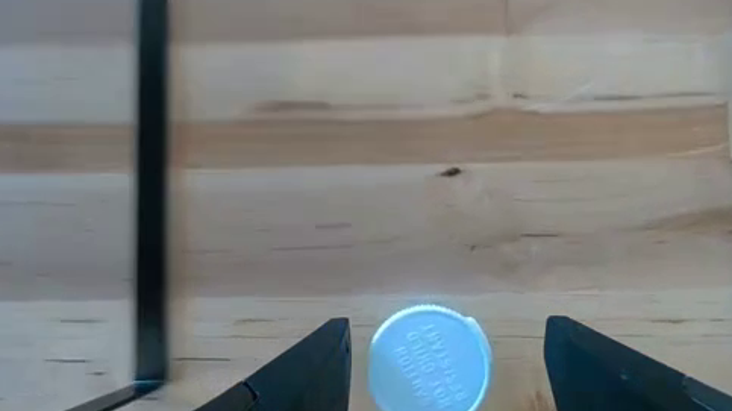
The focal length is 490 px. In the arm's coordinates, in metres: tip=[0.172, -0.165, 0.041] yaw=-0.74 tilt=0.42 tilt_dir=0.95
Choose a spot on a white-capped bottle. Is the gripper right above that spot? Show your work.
White-capped bottle: pixel (431, 367)
Spot straight below the gripper: (456, 334)
Gap right in the picture ≈ -0.005 m
Gap up in the picture ≈ -0.006 m
Picture right, in the arm's axes = (cos(yaw), sin(yaw)) = (cos(-0.74), sin(-0.74)) = (0.738, -0.674)
Picture up, in the arm's axes = (-sin(yaw), cos(yaw)) = (0.674, 0.738)
Move = gap right × picture right + gap up × picture up = -0.005 × (0.738, -0.674) + (-0.006) × (0.674, 0.738) = (-0.008, -0.001) m
Goal = tip + move = (0.172, -0.165) + (-0.008, -0.001) = (0.164, -0.166) m
Length of the move = √((-0.008)² + (-0.001)²) = 0.008 m
Lined up (within 0.02 m)? 0.008 < 0.02, so yes
